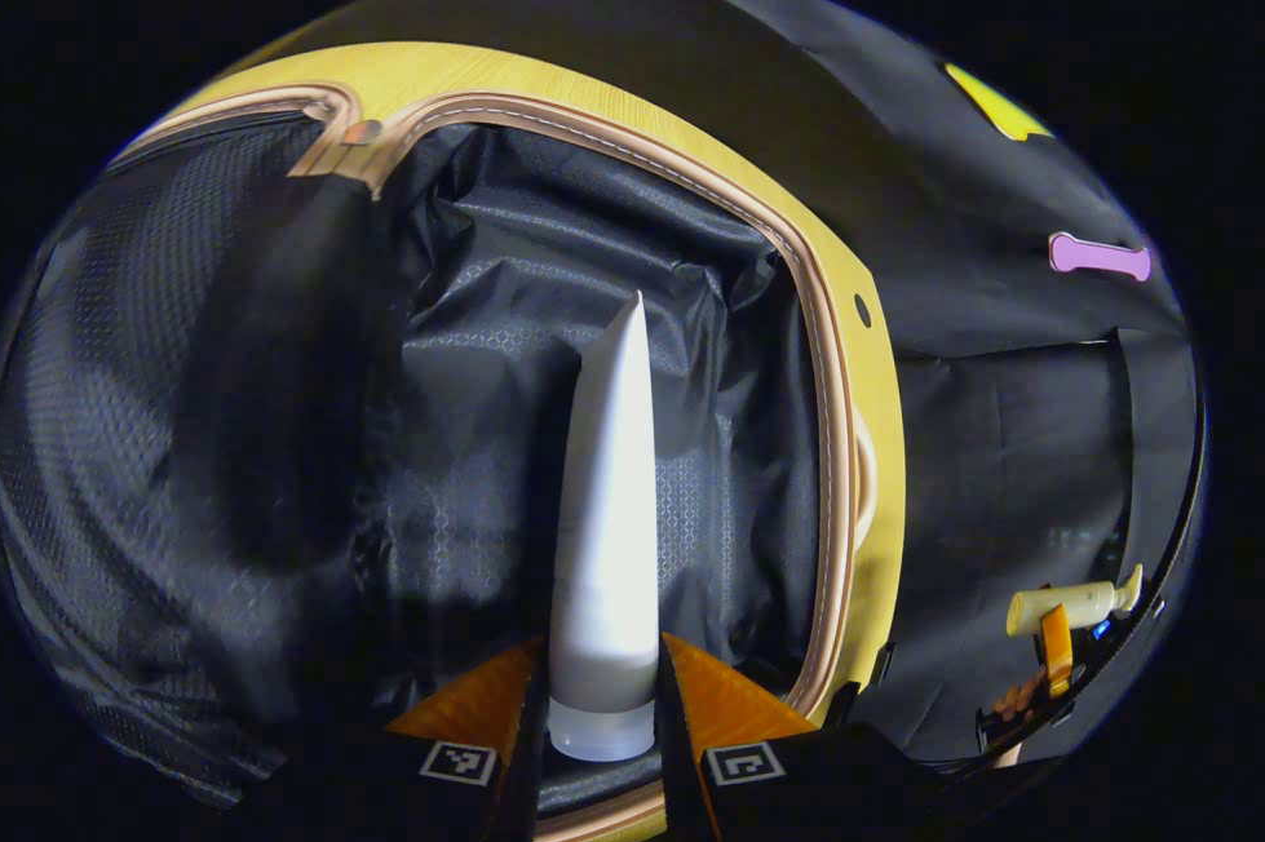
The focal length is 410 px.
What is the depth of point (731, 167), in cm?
27.3
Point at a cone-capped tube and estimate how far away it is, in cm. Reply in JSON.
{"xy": [605, 595], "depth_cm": 10.9}
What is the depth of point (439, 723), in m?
0.071
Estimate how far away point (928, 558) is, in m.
0.738
